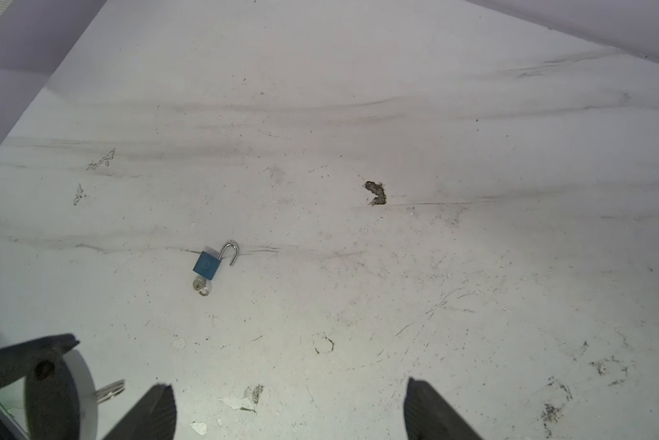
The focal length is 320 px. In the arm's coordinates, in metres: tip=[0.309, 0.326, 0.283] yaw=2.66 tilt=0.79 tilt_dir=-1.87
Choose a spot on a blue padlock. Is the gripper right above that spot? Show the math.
Blue padlock: at (208, 265)
Where the gripper would land: (326, 346)
Error right in the image ~ -0.133 m
Error up in the image ~ 0.083 m
Image right, in the arm's axes = (cos(yaw), sin(yaw)) = (cos(2.66), sin(2.66)) = (-0.886, 0.463)
Image up, in the arm's axes = (-sin(yaw), cos(yaw)) = (-0.463, -0.886)
Move = error right * image right + error up * image up = -0.133 * (-0.886, 0.463) + 0.083 * (-0.463, -0.886) = (0.079, -0.135) m
Target = tip + move = (0.309, 0.326) + (0.079, -0.135) = (0.388, 0.191) m
Distance to move = sqrt(0.079**2 + (-0.135)**2) = 0.156 m
Lined up (within 0.02 m)? 0.156 >= 0.02, so no
